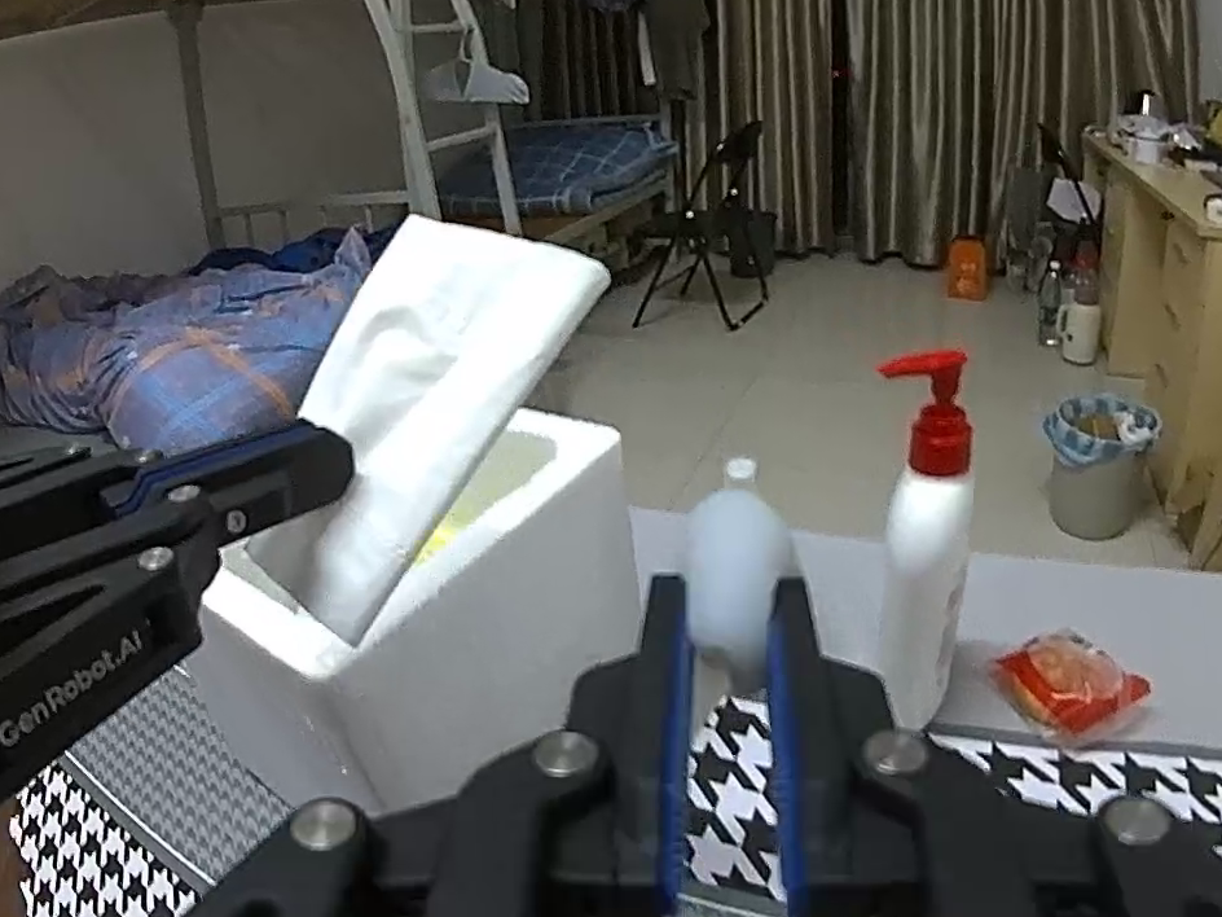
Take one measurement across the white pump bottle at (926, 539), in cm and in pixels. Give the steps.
Actual span ~ 3.7 cm
Edge pixels: (885, 539), (970, 539)
Apparent span = 970 - 885 = 85 px
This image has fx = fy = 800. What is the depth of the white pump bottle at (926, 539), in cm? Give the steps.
Distance = focal length * actual span / apparent span = 800 * 3.7 / 85 = 34.8 cm
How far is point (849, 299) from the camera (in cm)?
331.4
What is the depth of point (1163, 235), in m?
2.19
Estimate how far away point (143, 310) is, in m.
1.44
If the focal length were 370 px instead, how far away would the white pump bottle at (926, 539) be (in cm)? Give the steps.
Distance = focal length * actual span / apparent span = 370 * 3.7 / 85 = 16.1 cm
